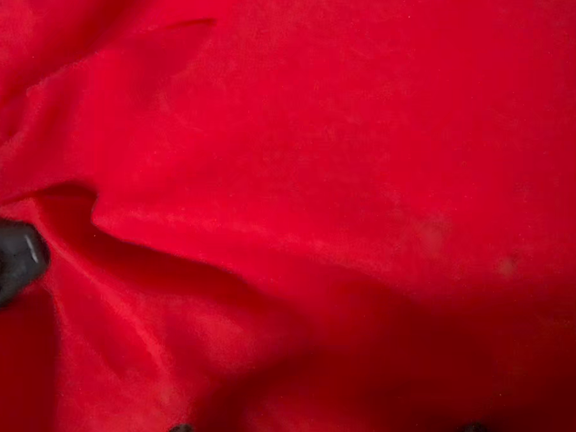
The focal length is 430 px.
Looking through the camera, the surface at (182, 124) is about 0.119 m away.
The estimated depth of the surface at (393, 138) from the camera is 0.092 m.
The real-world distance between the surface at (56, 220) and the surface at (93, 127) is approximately 0.028 m.
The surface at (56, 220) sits 0.137 m from the camera.
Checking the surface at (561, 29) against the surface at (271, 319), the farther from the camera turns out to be the surface at (271, 319).
